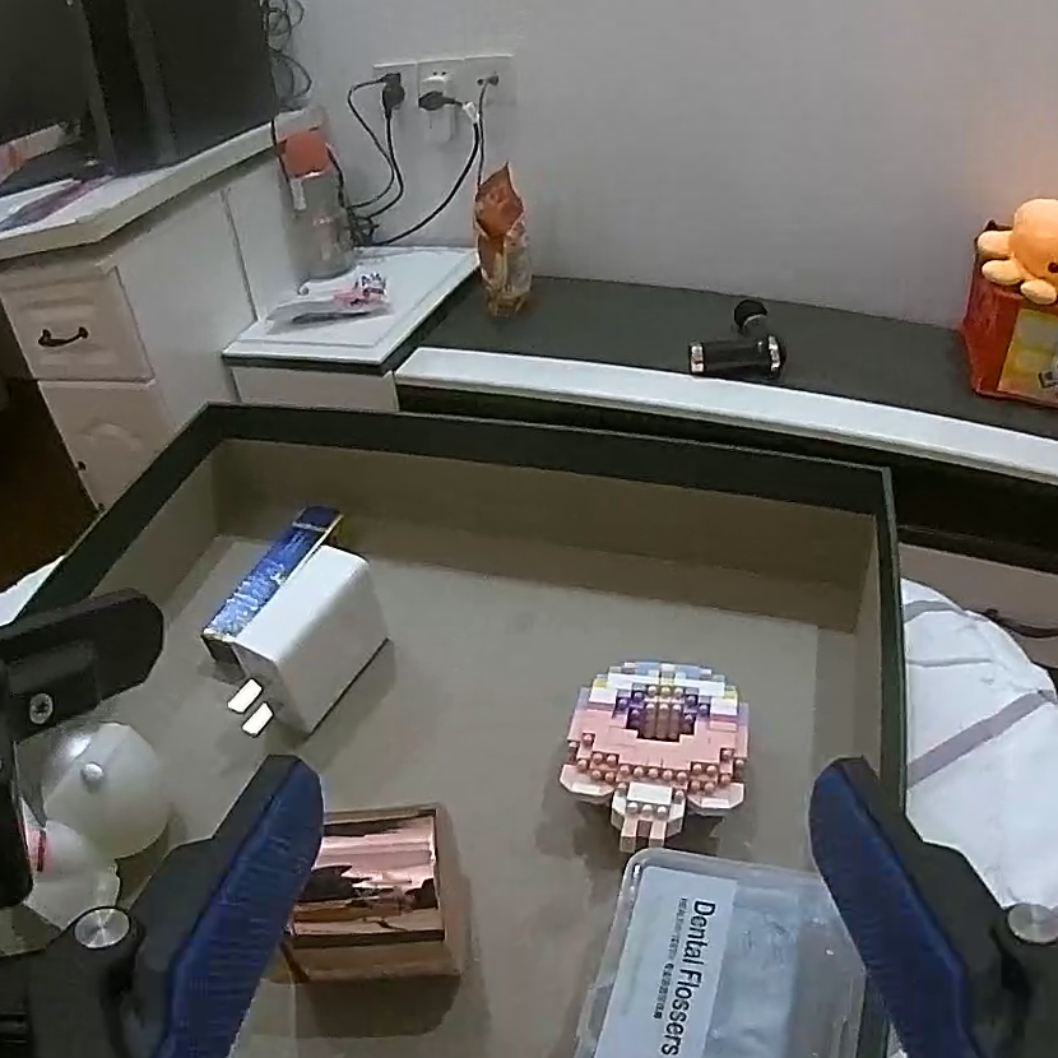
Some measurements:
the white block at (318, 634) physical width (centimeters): 5.4
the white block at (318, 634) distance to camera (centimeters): 24.1
